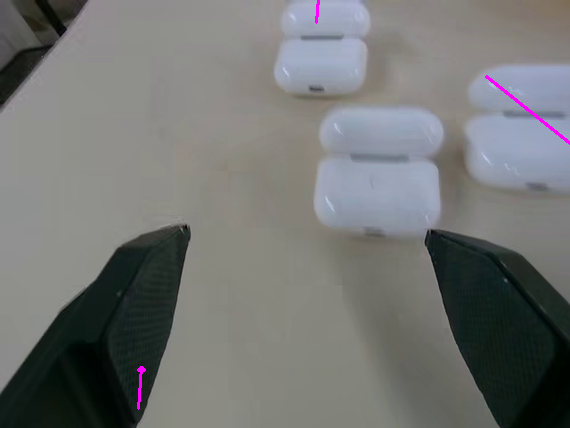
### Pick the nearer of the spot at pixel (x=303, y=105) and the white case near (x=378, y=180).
white case near (x=378, y=180)

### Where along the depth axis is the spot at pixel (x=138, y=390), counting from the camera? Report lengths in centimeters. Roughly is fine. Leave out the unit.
7

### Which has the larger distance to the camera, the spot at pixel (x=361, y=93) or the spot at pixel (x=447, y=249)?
spot at pixel (x=361, y=93)

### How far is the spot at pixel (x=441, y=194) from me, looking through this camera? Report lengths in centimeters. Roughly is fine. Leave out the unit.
15

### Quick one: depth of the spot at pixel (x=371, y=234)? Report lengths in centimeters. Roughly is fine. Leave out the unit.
14

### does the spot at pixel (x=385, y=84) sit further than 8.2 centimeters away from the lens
Yes

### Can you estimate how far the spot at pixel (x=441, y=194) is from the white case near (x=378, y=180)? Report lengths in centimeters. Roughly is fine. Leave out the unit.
4

